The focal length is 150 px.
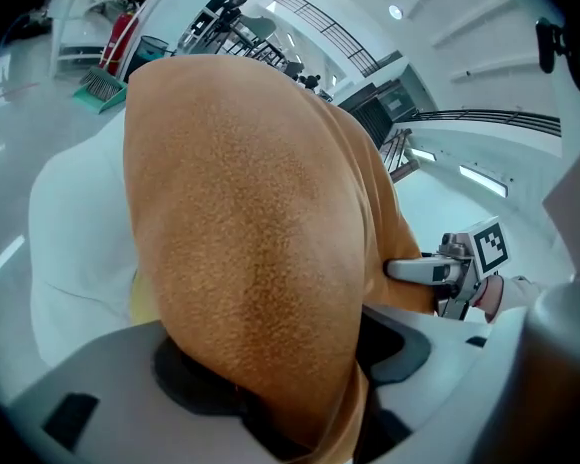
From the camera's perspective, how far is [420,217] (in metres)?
2.586

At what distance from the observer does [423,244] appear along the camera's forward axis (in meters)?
2.205

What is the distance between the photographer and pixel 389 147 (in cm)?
302.1

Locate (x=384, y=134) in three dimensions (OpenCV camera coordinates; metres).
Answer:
(2.756, -2.870, 3.520)

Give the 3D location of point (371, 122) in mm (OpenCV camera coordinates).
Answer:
(2178, -2959, 3224)

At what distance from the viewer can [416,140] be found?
3077mm

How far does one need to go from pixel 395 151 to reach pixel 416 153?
4.207 ft

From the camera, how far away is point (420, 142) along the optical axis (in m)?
2.984

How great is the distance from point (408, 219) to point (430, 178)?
1.505 meters

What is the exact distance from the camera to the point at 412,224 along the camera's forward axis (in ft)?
8.699

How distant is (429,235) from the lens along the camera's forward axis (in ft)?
7.235

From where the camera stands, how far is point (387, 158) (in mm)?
2767

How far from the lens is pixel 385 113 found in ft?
12.714

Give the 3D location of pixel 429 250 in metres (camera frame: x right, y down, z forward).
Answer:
(2.411, 0.327, 2.040)
